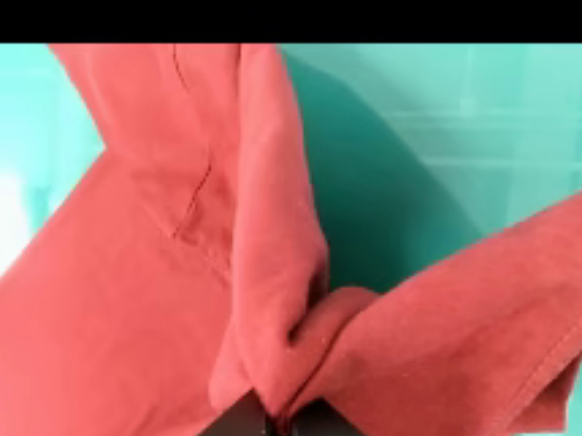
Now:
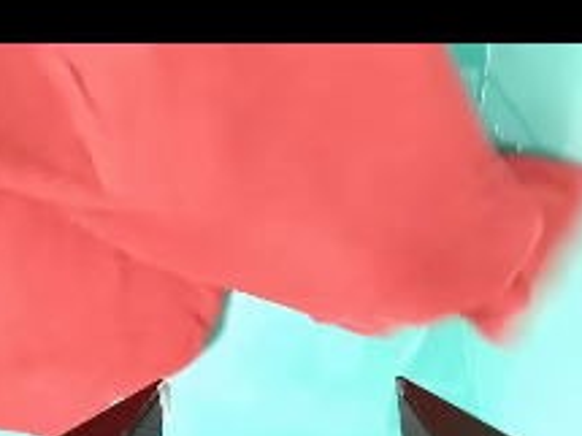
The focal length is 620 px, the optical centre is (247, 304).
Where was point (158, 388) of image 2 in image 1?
on the gripper
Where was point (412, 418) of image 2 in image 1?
on the gripper
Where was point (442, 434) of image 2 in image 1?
on the gripper
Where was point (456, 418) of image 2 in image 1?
on the gripper
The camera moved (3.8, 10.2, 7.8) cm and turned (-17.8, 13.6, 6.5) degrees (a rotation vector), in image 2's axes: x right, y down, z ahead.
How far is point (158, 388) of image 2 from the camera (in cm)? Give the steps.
Same point in image 1: it moves with the camera, so can't triangulate
Depth by eye ≈ 16.1 cm
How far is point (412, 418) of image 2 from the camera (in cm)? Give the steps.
Same point in image 1: it moves with the camera, so can't triangulate
Depth by eye ≈ 14.7 cm
